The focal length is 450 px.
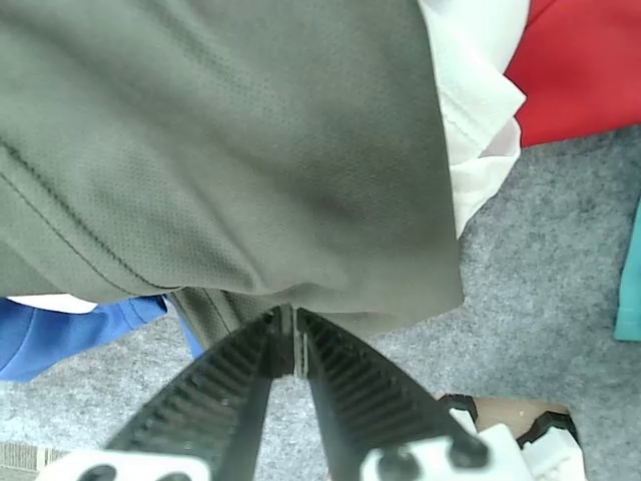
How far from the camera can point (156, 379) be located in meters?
0.230

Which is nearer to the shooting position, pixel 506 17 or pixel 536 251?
pixel 506 17

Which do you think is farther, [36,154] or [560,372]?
[560,372]

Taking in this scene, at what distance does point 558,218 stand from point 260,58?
15.3 cm

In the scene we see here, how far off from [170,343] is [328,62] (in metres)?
0.167

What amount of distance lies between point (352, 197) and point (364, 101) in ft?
0.092

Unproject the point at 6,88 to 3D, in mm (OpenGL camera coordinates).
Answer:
(-85, 41, -122)

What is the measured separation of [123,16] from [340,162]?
62 mm

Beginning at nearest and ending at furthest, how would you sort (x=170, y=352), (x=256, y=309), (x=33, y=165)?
(x=33, y=165)
(x=256, y=309)
(x=170, y=352)

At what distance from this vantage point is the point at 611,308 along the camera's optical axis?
216mm

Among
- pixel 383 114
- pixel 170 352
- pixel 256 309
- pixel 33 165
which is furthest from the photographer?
pixel 170 352

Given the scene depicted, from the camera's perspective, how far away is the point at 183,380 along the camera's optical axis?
0.317ft

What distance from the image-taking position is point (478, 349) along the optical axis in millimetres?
219

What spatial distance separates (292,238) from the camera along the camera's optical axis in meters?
0.143

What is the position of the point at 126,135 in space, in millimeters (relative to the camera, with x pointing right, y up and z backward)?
(-56, 31, -132)

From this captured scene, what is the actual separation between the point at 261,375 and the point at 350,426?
0.030 metres

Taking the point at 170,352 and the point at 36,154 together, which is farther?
the point at 170,352

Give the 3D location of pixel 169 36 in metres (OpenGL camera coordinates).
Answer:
(-0.035, 0.049, -0.108)

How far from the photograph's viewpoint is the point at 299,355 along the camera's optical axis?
12.4cm

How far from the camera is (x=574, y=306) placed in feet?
0.704

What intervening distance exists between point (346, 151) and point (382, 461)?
7.2 centimetres

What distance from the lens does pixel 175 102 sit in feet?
0.382

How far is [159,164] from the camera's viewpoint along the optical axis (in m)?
0.137
